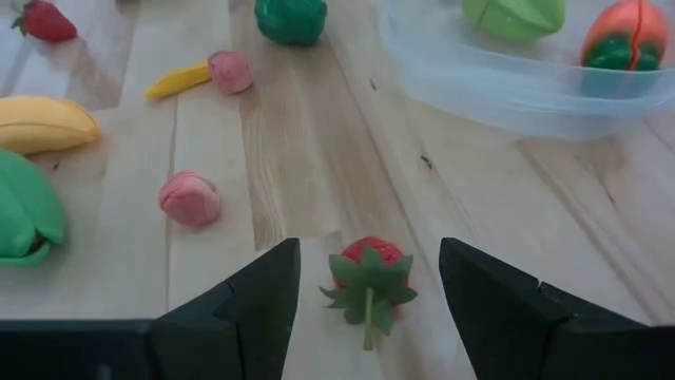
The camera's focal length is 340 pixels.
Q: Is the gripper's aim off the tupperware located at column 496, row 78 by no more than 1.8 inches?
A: no
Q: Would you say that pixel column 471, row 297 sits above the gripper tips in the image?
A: no
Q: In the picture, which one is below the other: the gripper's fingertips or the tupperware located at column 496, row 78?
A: the gripper's fingertips
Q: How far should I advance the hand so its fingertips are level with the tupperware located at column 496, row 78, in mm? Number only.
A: 84
